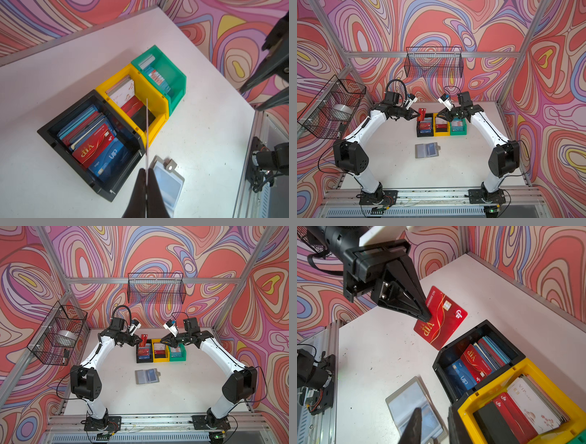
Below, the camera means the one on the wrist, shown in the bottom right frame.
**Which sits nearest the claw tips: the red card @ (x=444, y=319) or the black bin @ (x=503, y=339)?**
red card

